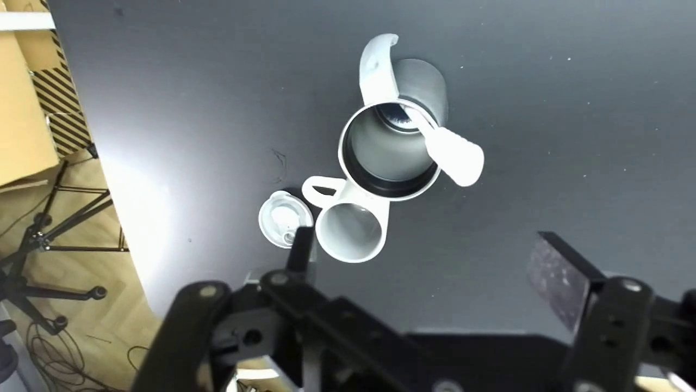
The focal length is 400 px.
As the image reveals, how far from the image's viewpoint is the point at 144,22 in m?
0.549

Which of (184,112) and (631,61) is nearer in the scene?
(631,61)

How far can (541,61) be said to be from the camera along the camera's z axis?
0.473 meters

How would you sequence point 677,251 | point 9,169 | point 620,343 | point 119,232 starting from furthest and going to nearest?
1. point 119,232
2. point 9,169
3. point 677,251
4. point 620,343

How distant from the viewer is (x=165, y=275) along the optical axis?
29.22 inches

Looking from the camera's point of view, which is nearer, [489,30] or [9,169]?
[489,30]

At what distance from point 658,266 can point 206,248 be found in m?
0.693

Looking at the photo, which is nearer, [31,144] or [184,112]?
[184,112]

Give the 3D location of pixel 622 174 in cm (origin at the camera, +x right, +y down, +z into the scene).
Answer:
(34.7, -3.0, 51.0)

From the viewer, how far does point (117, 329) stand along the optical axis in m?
1.993

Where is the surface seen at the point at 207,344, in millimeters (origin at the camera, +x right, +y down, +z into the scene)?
(-32, 32, 88)

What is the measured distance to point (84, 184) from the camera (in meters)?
1.619

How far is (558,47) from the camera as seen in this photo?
18.26 inches

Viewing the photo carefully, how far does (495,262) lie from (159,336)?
1.882 ft

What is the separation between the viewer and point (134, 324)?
1.955m

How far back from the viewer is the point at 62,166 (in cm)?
159.0

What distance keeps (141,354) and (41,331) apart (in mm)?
589

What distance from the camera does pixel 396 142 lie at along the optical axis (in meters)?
0.502

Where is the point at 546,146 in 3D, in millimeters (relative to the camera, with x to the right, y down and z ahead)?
(252, -66, 513)

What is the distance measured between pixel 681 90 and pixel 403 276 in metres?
0.426

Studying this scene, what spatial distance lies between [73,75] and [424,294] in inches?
25.23

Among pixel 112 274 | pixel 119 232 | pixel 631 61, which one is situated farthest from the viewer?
pixel 112 274

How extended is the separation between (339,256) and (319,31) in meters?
0.285
